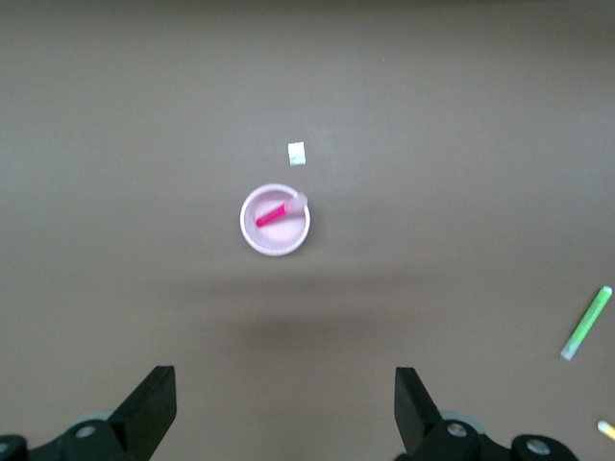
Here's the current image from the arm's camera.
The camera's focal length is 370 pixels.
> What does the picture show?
A gripper's two black fingers are open over a plain grey-brown surface with a small pale bowl holding a pink marker, a small whitish square, a green marker and part of a yellow item at the edge.
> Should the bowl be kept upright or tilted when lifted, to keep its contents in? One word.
Upright
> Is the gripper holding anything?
No, the gripper is open and isn't holding or touching anything.
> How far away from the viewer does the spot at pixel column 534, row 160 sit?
57.4 centimetres
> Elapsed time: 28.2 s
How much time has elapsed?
The elapsed time is 28.2 seconds.
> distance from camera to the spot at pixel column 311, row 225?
57.9 centimetres
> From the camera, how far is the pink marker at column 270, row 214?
53.3 centimetres
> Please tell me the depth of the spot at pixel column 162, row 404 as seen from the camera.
13.7 centimetres
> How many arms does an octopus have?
An octopus has eight arms.
